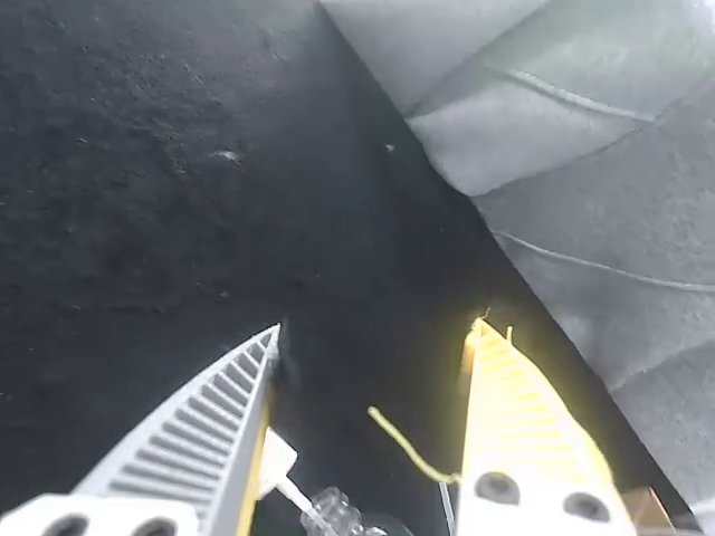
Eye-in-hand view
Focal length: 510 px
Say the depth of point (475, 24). 0.362m
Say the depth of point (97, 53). 0.254m
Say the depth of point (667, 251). 0.365m
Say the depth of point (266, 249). 0.266m
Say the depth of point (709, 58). 0.279m
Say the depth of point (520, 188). 0.416m
